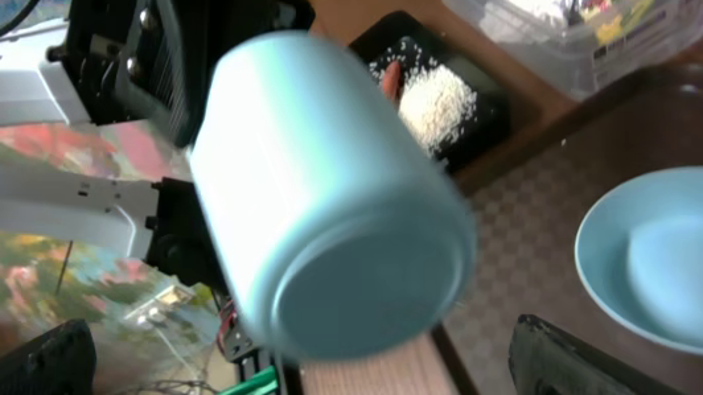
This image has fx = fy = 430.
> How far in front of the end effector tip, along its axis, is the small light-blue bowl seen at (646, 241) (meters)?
0.20 meters
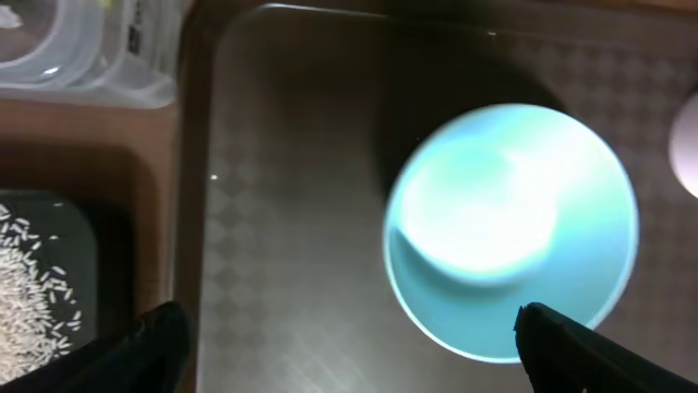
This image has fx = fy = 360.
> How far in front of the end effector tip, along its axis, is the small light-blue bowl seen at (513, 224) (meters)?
0.11 meters
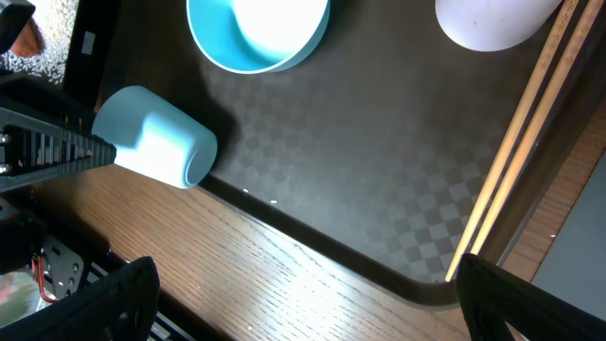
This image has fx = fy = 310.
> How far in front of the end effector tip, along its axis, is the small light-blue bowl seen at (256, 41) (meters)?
0.23 meters
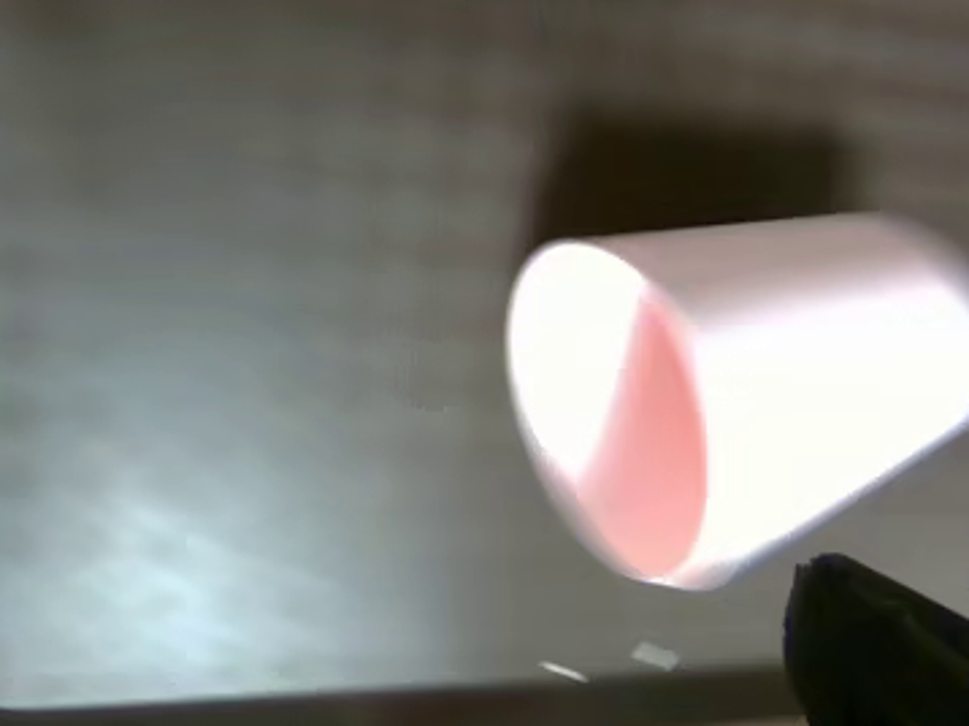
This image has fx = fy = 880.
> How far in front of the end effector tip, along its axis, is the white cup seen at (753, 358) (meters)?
0.08 meters
